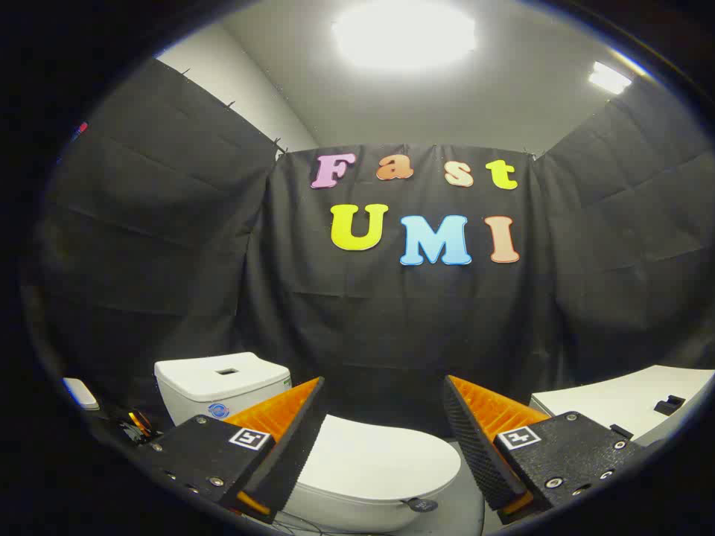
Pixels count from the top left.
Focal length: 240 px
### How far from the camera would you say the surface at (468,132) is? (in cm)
That's 213.9 centimetres.

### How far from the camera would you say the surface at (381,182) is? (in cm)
That's 137.2 centimetres.

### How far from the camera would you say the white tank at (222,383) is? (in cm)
That's 43.4 centimetres.

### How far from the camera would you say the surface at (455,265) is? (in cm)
That's 114.9 centimetres.

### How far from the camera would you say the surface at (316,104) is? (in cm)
That's 215.9 centimetres.

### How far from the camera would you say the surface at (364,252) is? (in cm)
That's 127.1 centimetres.

